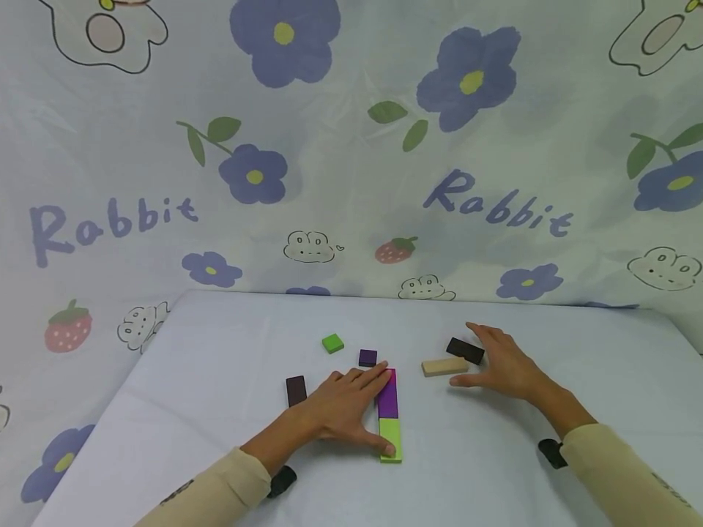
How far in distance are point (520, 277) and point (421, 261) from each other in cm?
19.9

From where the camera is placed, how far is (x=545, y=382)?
467 mm

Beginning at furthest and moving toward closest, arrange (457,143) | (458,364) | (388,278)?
1. (388,278)
2. (458,364)
3. (457,143)

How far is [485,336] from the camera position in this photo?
555 mm

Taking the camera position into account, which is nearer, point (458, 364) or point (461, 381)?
point (461, 381)

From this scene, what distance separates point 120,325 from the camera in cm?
57.3

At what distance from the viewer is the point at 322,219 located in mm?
568

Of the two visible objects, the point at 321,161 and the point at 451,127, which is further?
the point at 321,161

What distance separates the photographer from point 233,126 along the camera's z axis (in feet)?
1.498

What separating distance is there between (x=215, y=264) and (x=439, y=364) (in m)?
0.470

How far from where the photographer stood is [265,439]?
1.323 ft

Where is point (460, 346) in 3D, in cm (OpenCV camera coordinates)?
(19.5, 16.6, 61.4)

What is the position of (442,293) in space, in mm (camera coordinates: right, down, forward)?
(189, 70, 713)

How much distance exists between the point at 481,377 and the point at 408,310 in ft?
0.768

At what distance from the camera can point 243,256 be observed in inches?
25.80

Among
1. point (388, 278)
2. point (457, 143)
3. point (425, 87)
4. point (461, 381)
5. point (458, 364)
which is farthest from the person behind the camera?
point (388, 278)

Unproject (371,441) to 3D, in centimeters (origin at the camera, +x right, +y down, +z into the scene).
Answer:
(2.7, 26.3, 45.3)

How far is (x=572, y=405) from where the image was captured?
1.440 feet

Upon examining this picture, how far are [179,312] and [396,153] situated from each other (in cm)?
55.2

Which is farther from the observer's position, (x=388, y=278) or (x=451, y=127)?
(x=388, y=278)

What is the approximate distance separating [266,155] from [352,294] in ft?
1.203

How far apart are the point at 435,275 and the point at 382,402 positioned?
27.8 centimetres

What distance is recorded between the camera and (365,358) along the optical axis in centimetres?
59.7
